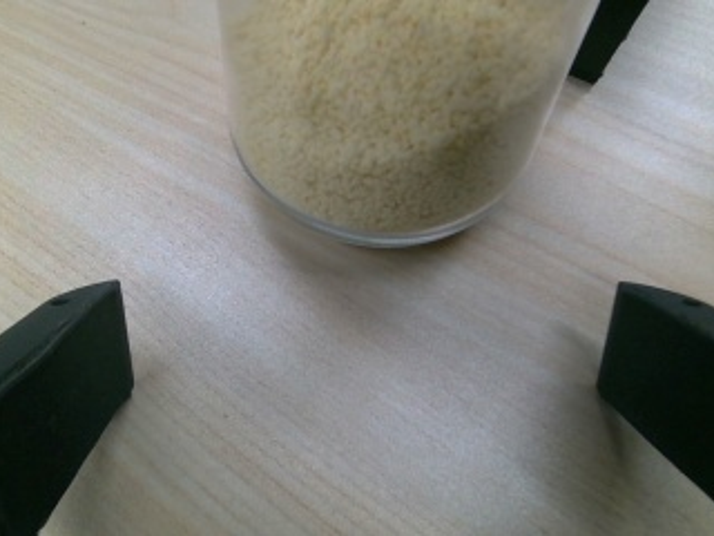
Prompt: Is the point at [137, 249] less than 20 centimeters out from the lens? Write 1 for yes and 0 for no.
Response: 1

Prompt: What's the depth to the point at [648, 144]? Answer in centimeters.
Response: 14.7

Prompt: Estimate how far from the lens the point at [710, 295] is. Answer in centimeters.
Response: 12.5

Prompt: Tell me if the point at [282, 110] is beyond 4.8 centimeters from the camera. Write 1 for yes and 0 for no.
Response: 1

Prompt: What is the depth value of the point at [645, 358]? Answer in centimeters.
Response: 8.1

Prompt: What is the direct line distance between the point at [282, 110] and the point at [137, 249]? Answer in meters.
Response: 0.055

